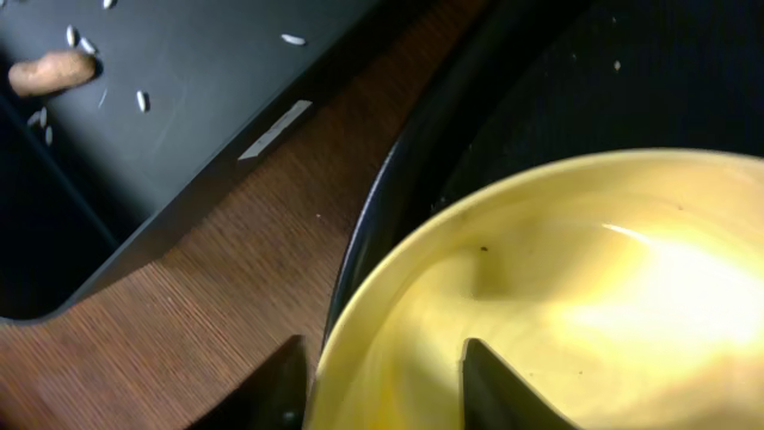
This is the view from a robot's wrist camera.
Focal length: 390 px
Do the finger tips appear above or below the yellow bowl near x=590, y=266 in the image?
below
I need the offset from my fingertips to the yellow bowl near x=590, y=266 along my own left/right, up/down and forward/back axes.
right: 2.2 inches, then up: 0.6 inches, then forward: 0.7 inches
